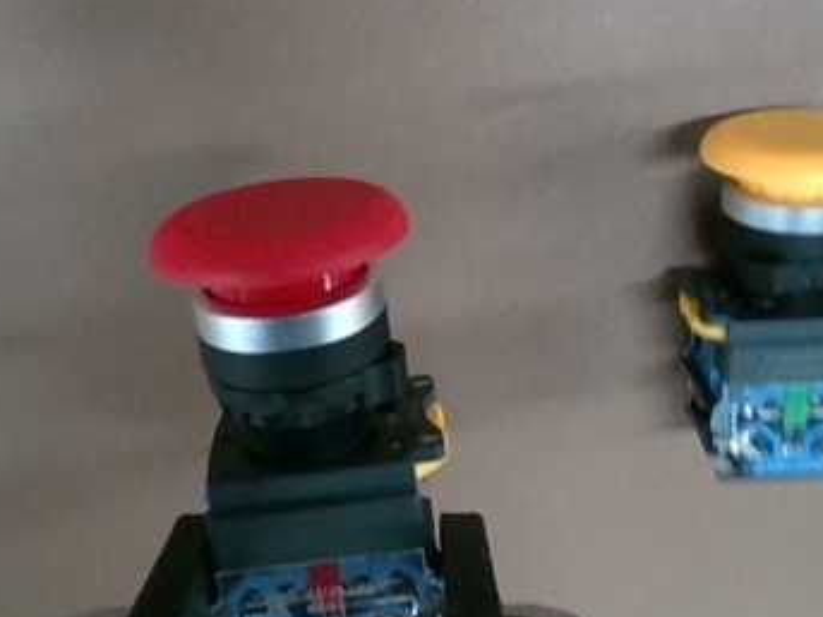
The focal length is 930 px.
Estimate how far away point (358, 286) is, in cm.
13.7
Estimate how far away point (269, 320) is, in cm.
13.1
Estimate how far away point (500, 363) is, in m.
0.225
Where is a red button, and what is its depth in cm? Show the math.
Position in the image: (284, 248)
Edges: (149, 257), (405, 236)
Apparent size = √((405 − 149)² + (257 − 236)²) = 257 px
True size ≈ 3.8 cm
Distance from the camera = focal length × true size ÷ apparent size = 930 × 3.8 ÷ 257 = 13.8 cm
